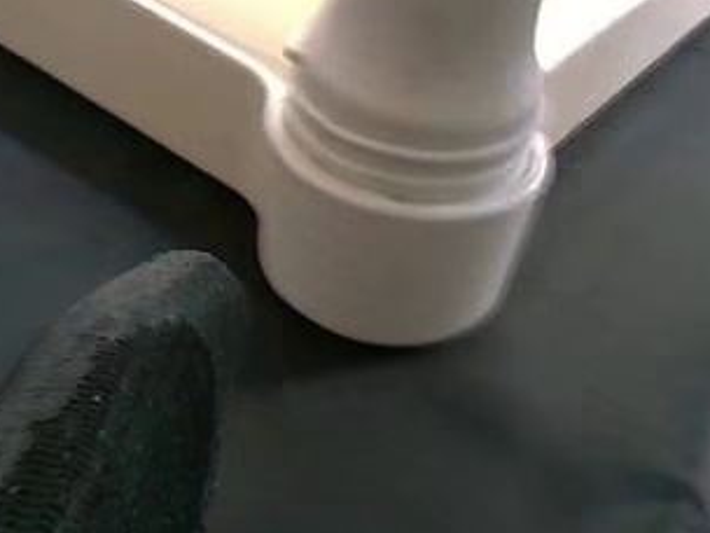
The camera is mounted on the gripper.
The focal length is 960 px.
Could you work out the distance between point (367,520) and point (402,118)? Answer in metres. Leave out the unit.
0.070
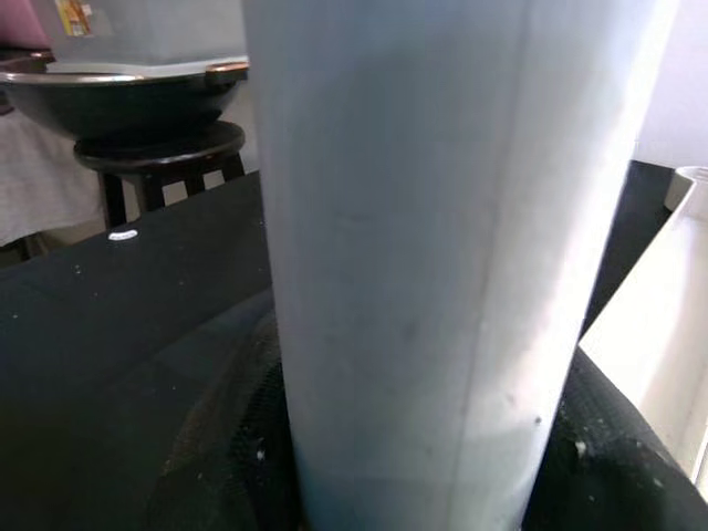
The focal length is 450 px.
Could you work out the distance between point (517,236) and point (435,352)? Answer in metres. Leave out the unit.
0.017
